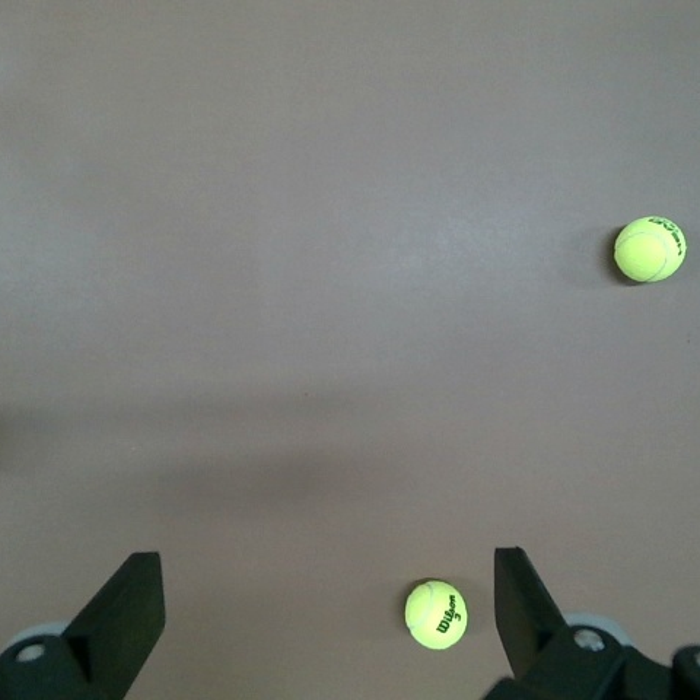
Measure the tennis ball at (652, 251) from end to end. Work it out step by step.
True size ≈ 6.5 cm
Edge pixels: (628, 227), (673, 272)
Size in pixels = √((673 − 628)² + (272 − 227)²) = 64 px
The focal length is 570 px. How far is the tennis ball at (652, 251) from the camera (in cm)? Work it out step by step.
Depth = focal length × true size / size in pixels = 570 × 6.5 / 64 = 57.9 cm
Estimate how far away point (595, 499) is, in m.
0.642
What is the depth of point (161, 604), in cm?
15.7
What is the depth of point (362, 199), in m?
0.619
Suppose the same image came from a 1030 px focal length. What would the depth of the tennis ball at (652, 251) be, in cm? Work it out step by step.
Depth = focal length × true size / size in pixels = 1030 × 6.5 / 64 = 104.6 cm
